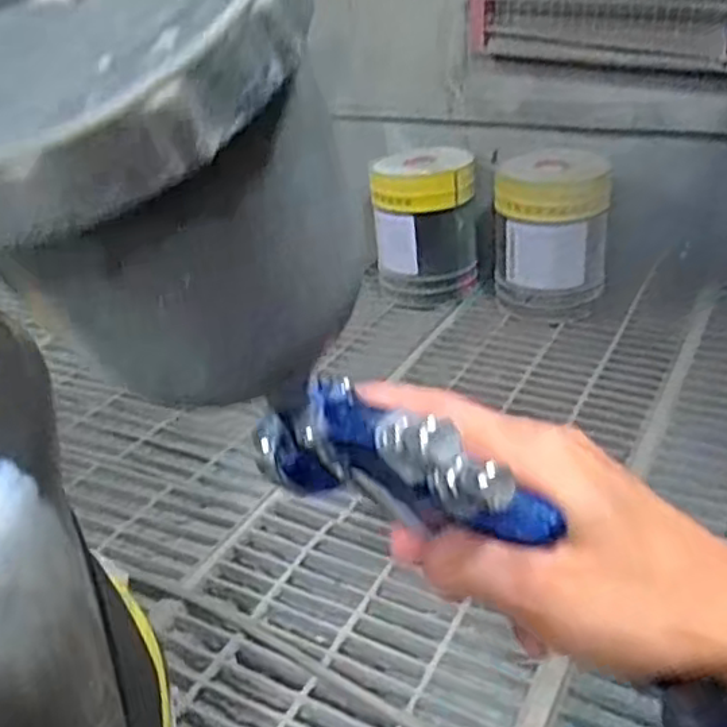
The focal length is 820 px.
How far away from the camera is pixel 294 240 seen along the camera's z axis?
0.19 metres

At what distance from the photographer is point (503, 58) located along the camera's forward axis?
6.163 feet

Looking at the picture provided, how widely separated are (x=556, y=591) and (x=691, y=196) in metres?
1.77

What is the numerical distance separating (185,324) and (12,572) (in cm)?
32.8

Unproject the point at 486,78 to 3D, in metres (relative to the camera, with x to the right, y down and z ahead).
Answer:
(0.285, -0.660, 1.932)

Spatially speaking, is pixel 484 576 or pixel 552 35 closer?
pixel 484 576

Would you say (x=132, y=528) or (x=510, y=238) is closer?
(x=132, y=528)

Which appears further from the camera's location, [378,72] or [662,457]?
[378,72]

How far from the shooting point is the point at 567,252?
1.82 metres

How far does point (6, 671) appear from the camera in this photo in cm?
42.5

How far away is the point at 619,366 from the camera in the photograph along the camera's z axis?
5.638 feet

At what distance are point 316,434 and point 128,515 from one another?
125.9 centimetres

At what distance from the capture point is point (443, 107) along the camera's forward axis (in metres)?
2.03

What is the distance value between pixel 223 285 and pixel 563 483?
5.25 inches

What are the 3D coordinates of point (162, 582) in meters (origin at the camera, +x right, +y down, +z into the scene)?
(-0.312, 0.339, 1.262)

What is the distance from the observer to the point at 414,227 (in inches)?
76.02

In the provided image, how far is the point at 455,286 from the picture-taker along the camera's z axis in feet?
6.65

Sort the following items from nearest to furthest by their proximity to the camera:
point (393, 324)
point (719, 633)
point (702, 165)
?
point (719, 633), point (702, 165), point (393, 324)

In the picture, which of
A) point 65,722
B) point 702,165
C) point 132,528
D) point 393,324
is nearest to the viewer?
point 65,722

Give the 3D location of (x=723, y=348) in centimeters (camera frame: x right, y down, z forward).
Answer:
(76.3, -3.1, 173.1)

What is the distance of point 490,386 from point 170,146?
1471 millimetres

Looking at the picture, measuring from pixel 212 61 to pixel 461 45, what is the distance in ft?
6.36

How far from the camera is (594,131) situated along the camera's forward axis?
1854mm
